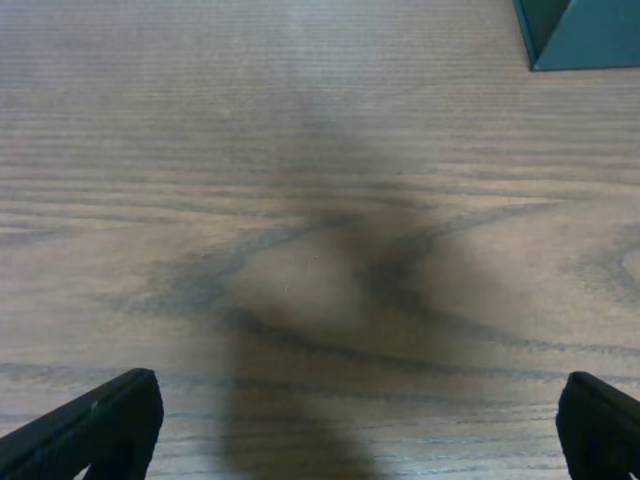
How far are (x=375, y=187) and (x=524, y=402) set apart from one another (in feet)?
0.40

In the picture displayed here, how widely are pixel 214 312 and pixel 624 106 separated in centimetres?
25.0

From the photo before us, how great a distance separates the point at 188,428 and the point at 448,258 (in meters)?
0.14

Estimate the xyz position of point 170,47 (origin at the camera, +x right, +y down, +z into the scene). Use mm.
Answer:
(-88, -114, 264)

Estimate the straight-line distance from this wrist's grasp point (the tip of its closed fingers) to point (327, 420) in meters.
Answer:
0.10

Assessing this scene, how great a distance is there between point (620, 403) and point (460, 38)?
0.24 m

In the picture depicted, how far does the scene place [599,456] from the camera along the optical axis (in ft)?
0.25

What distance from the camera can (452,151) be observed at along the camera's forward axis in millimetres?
227

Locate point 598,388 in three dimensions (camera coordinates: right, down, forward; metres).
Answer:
(0.053, 0.028, 0.078)

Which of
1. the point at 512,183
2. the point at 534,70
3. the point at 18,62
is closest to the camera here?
the point at 512,183

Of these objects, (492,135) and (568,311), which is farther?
(492,135)

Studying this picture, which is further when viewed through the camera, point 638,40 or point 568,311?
point 638,40

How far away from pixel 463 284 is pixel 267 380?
100 millimetres

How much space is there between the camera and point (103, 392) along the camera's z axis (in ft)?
0.28

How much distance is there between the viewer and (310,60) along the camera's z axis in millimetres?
255

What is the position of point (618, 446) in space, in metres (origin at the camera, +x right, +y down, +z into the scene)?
(0.051, 0.035, 0.069)

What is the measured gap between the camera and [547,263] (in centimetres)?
20.2

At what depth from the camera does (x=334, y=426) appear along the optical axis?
0.600ft

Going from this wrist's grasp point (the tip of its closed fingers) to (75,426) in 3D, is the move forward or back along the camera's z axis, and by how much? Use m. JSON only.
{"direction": "back", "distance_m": 0.020}

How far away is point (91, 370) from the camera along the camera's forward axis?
7.80 inches

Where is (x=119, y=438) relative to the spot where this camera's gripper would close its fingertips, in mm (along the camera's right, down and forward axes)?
(-46, 5, -8)

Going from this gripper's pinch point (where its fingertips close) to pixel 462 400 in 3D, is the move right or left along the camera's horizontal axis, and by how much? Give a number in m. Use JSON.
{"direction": "right", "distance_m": 0.055}

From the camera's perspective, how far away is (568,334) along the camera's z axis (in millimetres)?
190

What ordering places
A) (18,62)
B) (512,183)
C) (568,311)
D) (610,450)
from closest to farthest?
(610,450) < (568,311) < (512,183) < (18,62)

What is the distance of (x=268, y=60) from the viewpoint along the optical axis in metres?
0.26

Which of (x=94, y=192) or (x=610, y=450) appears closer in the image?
(x=610, y=450)

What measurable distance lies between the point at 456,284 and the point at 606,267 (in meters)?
0.07
